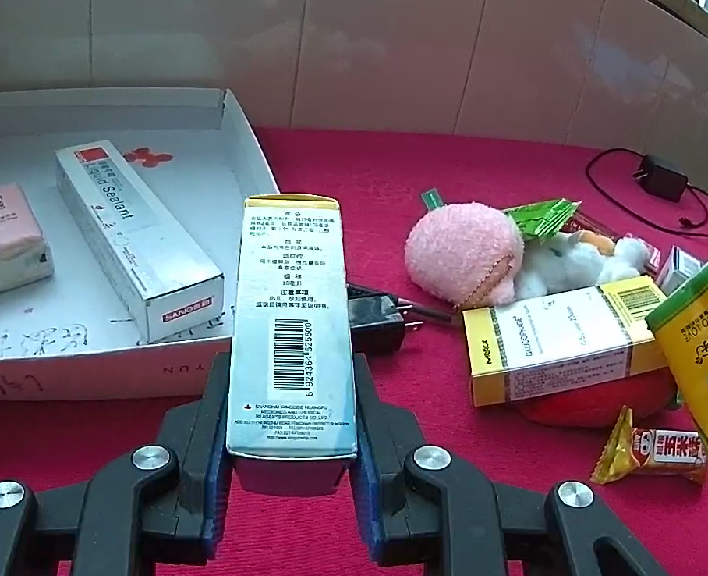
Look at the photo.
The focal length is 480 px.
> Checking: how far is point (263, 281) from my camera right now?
~0.106 meters
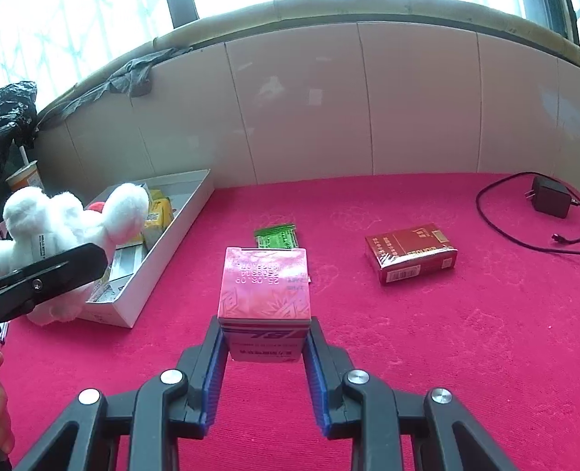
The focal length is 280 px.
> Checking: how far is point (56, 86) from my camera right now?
~0.577 meters
